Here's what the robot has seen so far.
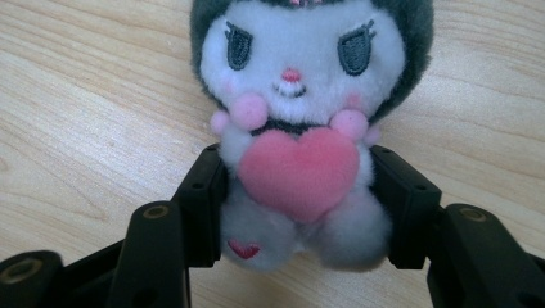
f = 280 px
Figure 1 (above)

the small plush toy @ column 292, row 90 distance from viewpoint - 7.7 centimetres
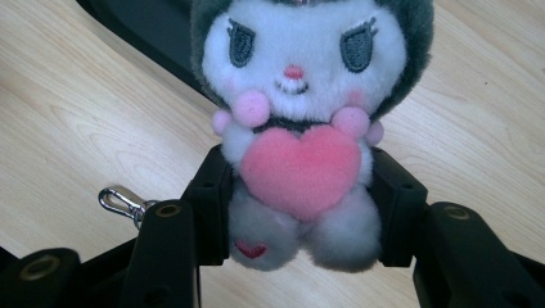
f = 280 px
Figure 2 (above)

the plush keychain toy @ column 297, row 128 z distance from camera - 7.9 centimetres
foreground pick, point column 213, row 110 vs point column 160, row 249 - point column 160, row 249
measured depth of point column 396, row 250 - 7.8 centimetres
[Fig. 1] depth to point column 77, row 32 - 11.7 centimetres
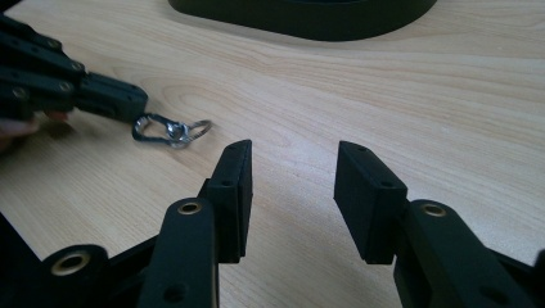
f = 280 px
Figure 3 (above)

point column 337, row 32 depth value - 20.7 centimetres
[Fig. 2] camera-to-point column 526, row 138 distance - 25.6 centimetres
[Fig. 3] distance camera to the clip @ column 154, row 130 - 20.2 centimetres
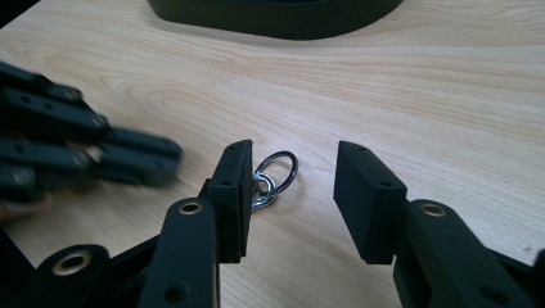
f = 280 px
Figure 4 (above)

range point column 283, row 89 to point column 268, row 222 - 9.7 centimetres
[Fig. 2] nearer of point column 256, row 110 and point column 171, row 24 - point column 256, row 110
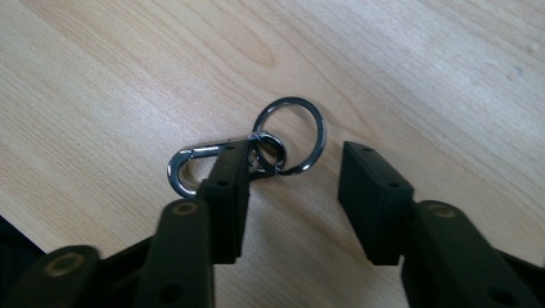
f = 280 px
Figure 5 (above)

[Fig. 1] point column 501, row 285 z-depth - 4.8 centimetres
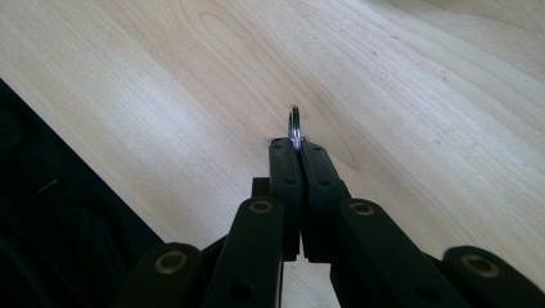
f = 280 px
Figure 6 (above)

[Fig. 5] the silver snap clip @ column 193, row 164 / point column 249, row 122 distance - 3.0 centimetres
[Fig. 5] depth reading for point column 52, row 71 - 12.5 centimetres
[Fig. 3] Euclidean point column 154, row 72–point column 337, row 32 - 15.6 centimetres
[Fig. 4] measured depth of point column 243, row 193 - 7.9 centimetres
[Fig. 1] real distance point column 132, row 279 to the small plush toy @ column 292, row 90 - 5.7 centimetres
